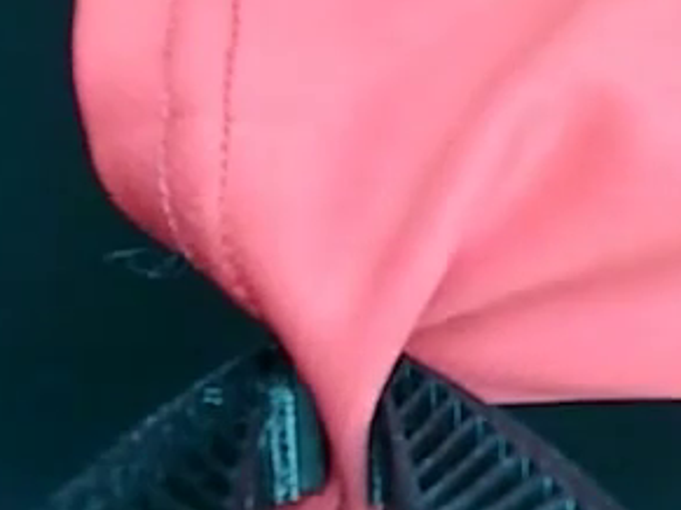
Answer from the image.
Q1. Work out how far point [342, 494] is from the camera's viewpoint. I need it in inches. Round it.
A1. About 5 in.

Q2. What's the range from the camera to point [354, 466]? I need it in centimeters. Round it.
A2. Its depth is about 13 cm.

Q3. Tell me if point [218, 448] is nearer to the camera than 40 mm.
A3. no

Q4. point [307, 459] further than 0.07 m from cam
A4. yes

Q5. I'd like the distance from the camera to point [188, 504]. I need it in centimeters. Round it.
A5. It's 10 cm away.

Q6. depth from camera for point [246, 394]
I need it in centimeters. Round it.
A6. I'd say 12 cm.

